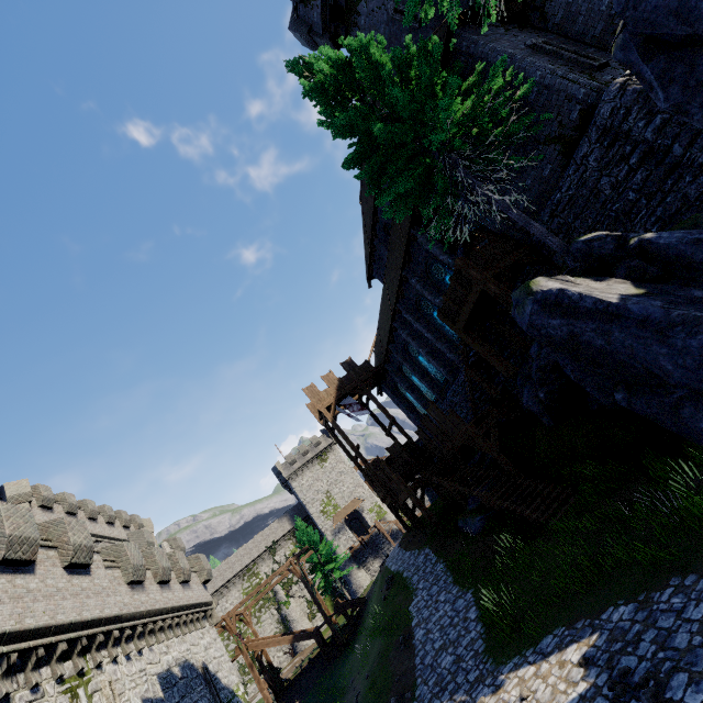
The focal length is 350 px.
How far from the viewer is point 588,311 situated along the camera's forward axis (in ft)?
26.4

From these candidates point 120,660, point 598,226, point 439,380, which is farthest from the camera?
point 439,380

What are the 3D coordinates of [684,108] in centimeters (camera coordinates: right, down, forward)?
(684, -499, 721)

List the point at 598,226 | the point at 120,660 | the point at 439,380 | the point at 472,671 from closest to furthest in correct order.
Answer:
the point at 472,671
the point at 598,226
the point at 120,660
the point at 439,380

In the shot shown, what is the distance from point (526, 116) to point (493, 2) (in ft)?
10.1

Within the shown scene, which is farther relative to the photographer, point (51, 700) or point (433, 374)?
point (433, 374)

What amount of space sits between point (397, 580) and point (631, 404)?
16.6 m

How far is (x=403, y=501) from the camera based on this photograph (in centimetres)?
2209

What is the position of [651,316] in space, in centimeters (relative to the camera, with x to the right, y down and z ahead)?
(608, -70, 711)

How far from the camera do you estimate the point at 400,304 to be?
23.5 m

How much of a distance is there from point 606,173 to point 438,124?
511 centimetres

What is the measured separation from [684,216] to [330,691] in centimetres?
2705

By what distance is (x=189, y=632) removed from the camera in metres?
19.5

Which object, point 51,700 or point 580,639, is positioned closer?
point 580,639

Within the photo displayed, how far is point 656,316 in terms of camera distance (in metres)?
7.05

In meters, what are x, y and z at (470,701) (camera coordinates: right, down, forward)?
(2.89, 8.48, 8.52)

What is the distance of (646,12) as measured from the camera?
659 centimetres

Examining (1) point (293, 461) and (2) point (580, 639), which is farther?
(1) point (293, 461)

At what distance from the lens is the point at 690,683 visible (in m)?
4.78

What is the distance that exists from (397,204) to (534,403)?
10236 millimetres

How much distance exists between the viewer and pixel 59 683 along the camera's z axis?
1037 centimetres

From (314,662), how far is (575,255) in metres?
36.6

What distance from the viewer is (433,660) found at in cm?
1132
